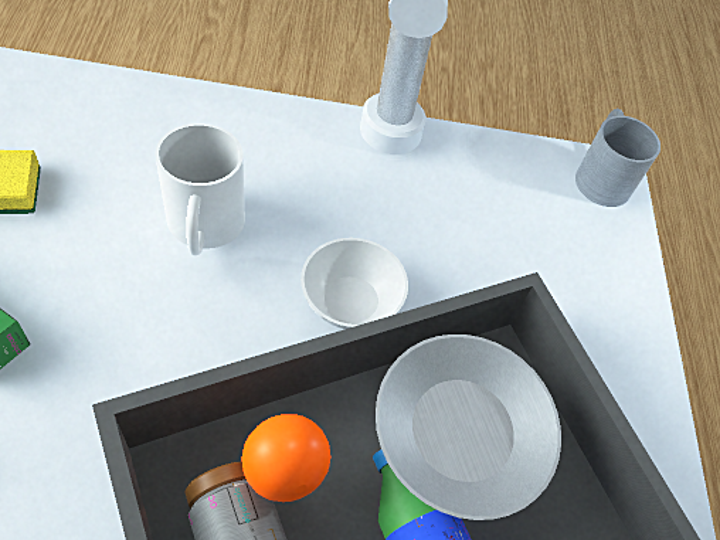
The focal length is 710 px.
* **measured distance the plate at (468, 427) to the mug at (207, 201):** 0.313 m
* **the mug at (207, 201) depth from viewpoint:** 0.673 m
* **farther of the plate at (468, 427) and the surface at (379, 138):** the surface at (379, 138)
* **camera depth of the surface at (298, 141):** 0.829 m
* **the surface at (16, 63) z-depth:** 0.843 m
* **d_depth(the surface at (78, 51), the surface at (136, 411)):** 1.596 m
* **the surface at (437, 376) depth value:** 0.608 m
